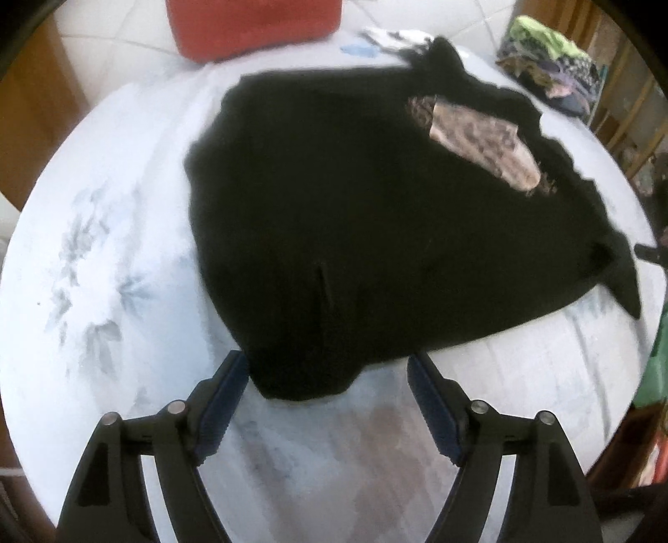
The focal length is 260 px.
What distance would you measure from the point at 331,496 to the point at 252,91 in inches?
14.95

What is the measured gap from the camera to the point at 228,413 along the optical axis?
0.279 feet

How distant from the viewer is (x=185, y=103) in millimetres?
239

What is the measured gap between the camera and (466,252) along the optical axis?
0.543 feet

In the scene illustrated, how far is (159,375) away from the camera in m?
0.130

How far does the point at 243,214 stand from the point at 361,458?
17.2 cm

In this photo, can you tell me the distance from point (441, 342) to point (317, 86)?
29.6 centimetres

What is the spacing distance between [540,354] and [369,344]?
0.457ft

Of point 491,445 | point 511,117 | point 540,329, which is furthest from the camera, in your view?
point 511,117

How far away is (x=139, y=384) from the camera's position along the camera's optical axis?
0.413 ft

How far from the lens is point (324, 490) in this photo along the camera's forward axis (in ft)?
0.366

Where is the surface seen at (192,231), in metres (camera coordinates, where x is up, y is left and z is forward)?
(0.038, 0.100, 0.165)

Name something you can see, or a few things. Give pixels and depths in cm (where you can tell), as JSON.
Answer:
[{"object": "black T-shirt", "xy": [355, 233], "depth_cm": 16.6}, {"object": "pale floral cloth", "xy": [96, 267]}]

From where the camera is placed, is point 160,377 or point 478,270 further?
point 478,270

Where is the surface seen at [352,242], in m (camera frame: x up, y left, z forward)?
(0.026, -0.014, 0.163)

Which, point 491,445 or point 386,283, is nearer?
point 491,445

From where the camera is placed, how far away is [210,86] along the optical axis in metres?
0.255

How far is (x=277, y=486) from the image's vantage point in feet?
0.364
